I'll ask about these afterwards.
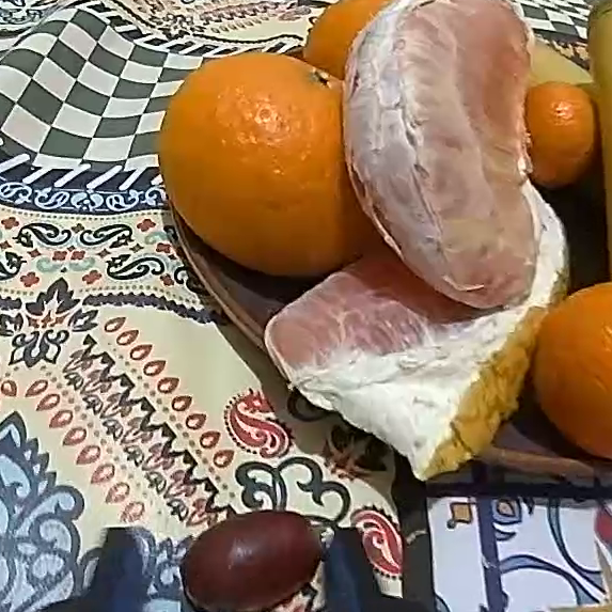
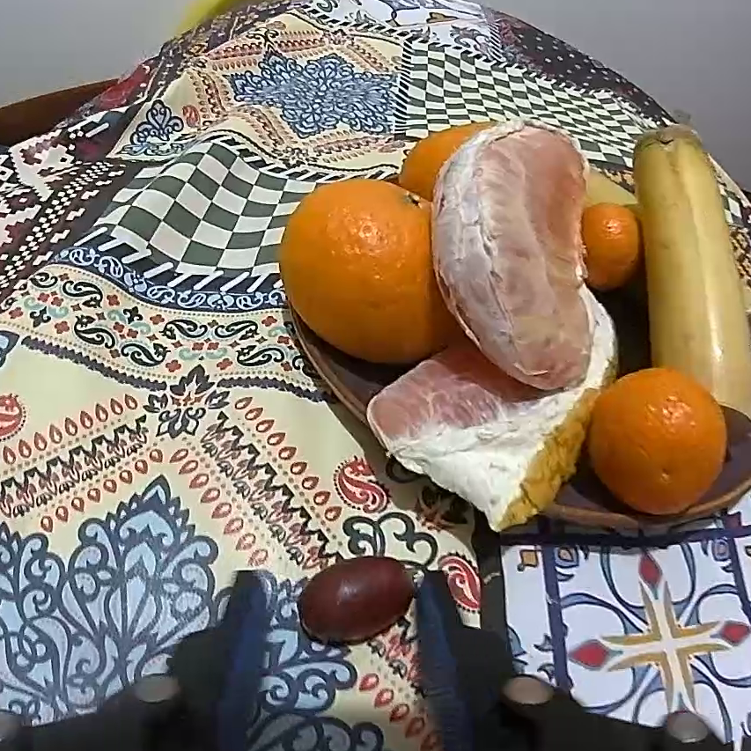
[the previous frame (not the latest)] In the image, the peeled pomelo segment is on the right.
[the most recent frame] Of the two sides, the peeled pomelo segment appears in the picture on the right.
